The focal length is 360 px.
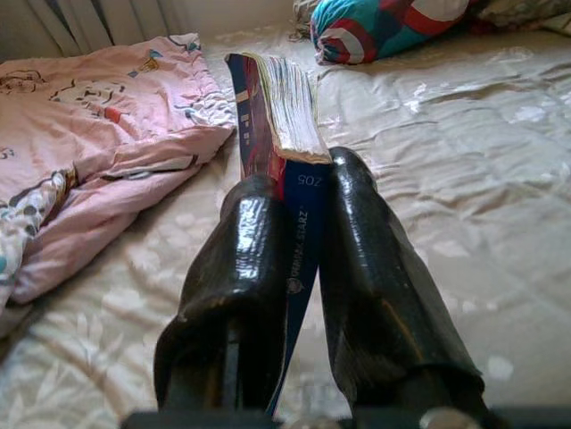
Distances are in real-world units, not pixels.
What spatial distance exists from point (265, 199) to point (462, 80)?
35.67 inches

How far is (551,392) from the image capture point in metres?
0.31

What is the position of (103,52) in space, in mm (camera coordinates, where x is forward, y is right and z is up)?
(1119, -567, 500)

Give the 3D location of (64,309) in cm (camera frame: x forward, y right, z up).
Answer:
(40.5, -24.9, -11.3)

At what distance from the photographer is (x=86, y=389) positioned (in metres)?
0.34

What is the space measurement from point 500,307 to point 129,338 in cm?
39.1

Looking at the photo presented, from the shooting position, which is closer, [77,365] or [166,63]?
[77,365]

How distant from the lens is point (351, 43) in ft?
2.97

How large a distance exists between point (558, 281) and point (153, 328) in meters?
0.45

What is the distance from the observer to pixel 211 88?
0.88m

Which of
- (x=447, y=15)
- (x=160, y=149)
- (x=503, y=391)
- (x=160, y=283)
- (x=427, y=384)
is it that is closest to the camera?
(x=427, y=384)

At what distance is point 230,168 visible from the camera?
627 millimetres

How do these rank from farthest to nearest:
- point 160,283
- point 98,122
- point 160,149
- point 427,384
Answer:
point 98,122 → point 160,149 → point 160,283 → point 427,384

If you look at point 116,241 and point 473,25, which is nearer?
point 116,241

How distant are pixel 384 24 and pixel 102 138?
0.72 metres

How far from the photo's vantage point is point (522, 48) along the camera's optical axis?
0.91 metres

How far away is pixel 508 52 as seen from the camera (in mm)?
910

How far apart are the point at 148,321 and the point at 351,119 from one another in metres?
0.54

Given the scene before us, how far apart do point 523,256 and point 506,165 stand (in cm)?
20.1

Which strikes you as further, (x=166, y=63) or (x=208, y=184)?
(x=166, y=63)

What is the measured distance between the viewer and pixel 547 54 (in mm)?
870

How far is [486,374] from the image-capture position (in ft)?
1.05

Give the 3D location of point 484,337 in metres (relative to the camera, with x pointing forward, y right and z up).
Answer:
(0.345, 0.199, -0.124)
